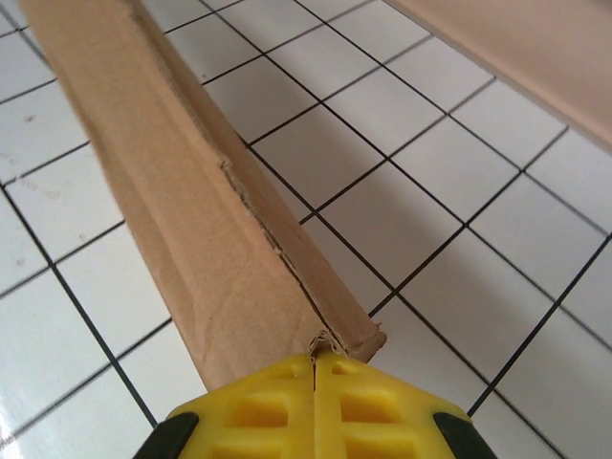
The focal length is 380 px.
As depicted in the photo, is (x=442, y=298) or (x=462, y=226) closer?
(x=442, y=298)

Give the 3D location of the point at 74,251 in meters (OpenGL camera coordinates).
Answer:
(-0.193, -0.015, -0.312)

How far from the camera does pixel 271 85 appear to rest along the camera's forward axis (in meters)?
0.42

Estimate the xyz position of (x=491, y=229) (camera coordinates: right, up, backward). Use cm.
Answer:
(17.4, 0.4, -35.1)

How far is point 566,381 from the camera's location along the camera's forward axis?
0.953 feet

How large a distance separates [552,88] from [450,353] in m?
0.35

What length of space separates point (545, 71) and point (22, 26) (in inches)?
24.11

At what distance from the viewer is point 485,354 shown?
0.971 feet

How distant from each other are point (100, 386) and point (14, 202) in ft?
0.61

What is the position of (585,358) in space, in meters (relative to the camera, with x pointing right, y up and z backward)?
(0.225, -0.100, -0.300)

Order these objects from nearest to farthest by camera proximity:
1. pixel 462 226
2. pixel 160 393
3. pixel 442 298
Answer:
pixel 160 393 → pixel 442 298 → pixel 462 226

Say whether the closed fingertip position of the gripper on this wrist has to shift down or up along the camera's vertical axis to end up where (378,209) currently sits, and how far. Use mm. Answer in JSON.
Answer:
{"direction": "up", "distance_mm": 56}

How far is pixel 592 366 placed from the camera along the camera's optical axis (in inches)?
11.71

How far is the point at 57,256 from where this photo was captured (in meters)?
0.31

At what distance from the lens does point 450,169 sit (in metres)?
0.38

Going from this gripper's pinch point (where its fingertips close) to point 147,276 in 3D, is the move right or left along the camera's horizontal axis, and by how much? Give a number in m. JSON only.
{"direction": "left", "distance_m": 0.130}

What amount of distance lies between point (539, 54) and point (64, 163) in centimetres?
52.4

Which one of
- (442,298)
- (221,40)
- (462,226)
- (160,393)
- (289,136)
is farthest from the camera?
(221,40)

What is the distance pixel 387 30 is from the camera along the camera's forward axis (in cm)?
48.0

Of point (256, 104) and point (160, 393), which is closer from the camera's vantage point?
point (160, 393)

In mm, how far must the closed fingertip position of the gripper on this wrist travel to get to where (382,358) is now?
213

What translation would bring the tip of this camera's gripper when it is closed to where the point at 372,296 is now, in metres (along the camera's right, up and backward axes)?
(0.053, -0.018, -0.219)

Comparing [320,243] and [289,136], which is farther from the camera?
[289,136]

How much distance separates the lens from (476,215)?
35.7 centimetres

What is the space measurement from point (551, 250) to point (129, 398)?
373 mm

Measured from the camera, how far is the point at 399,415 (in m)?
0.07

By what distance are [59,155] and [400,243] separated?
0.33 metres
